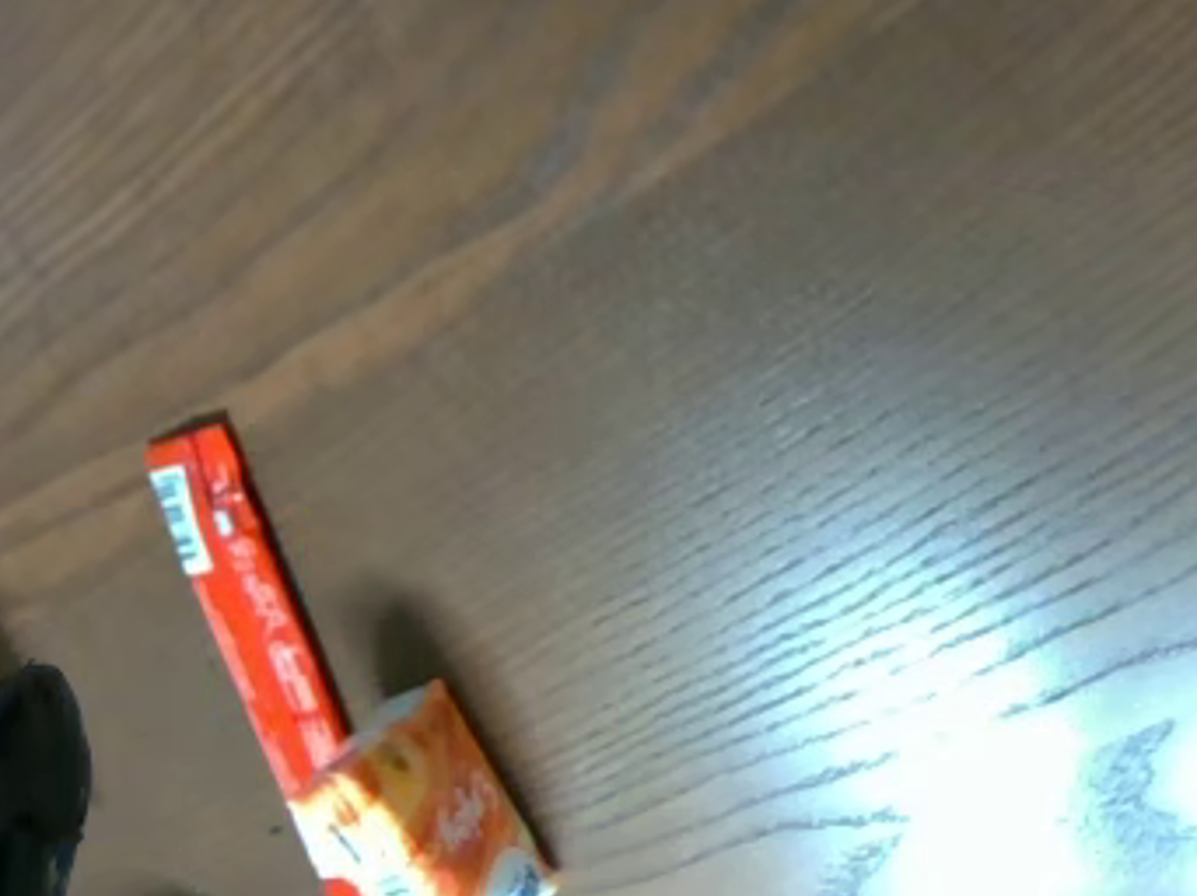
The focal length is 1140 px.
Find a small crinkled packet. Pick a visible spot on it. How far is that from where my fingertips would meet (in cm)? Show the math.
Where the fingertips would meet: at (635, 766), depth ≈ 9.5 cm
Small crinkled packet: at (411, 820), depth ≈ 29.7 cm
Forward = object depth − fingertip depth = 29.7 − 9.5 = 20.2 cm
Right of the fingertips ≈ -5.9 cm
Down from the fingertips ≈ 8.9 cm
Total distance = √(forward² + right² + down²) = √(20.2² + (-5.9)² + 8.9²) = 22.8 cm
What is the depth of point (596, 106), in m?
0.284
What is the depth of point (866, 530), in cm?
28.9
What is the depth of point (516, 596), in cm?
32.3
